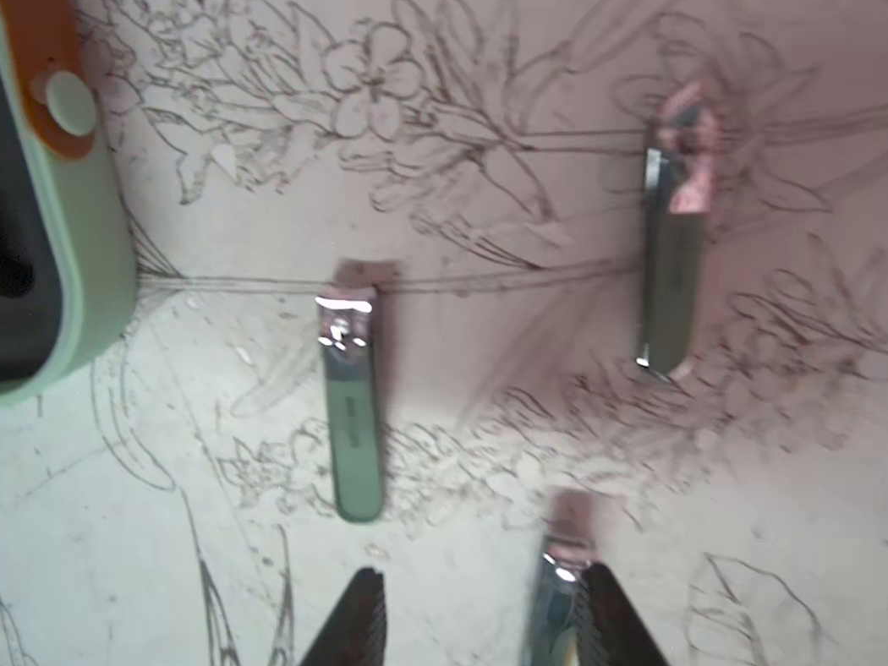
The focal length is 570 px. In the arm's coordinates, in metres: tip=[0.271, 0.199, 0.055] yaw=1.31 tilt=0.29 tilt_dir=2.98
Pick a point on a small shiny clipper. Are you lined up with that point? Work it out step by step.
Small shiny clipper: pixel (350, 307)
Spot straight below the gripper: (490, 466)
Offset right in the picture ≈ -0.031 m
Offset up in the picture ≈ 0.039 m
Picture right, in the arm's axes = (cos(yaw), sin(yaw)) = (cos(1.31), sin(1.31)) = (0.258, 0.966)
Picture up, in the arm's axes = (-sin(yaw), cos(yaw)) = (-0.966, 0.258)
Move = offset right * picture right + offset up * picture up = -0.031 * (0.258, 0.966) + 0.039 * (-0.966, 0.258) = (-0.046, -0.020) m
New position = tip + move = (0.271, 0.199) + (-0.046, -0.020) = (0.225, 0.179) m
Length of the move = sqrt((-0.046)^2 + (-0.020)^2) = 0.050 m
Lined up (within 0.02 m)? 0.050 >= 0.02, so no
